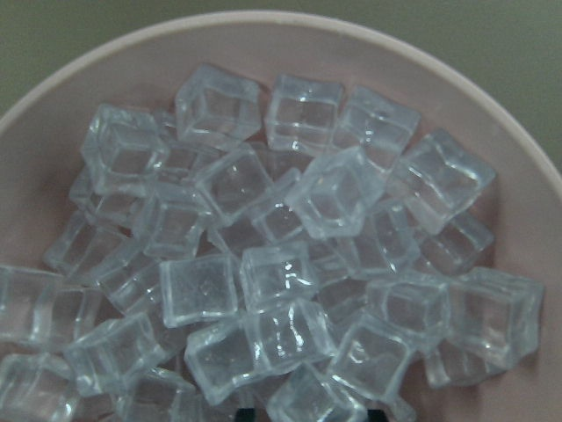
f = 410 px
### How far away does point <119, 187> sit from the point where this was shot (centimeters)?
approximately 15.3 cm

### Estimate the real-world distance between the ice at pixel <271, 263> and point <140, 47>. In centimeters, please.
approximately 8.4 cm

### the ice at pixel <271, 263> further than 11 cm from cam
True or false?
true

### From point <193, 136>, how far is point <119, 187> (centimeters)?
approximately 3.4 cm

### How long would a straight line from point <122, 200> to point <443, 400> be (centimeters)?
approximately 14.4 cm

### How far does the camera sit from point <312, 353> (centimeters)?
approximately 14.5 cm

